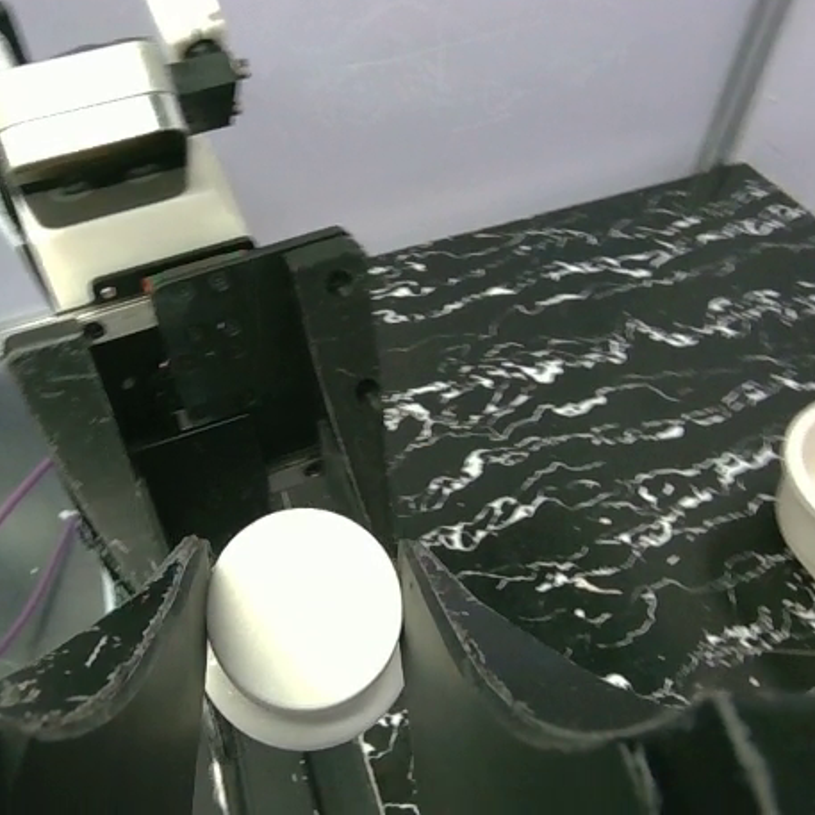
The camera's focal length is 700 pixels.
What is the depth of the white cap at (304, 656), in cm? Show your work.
True span ≈ 4.5 cm
Endpoints: (304, 509), (304, 749)
Apparent span = 749 - 509 = 240 px
Distance = focal length · true span / apparent span = 700 · 4.5 / 240 = 13.1 cm
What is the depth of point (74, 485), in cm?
18.3
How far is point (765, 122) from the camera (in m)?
0.870
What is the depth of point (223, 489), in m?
0.224
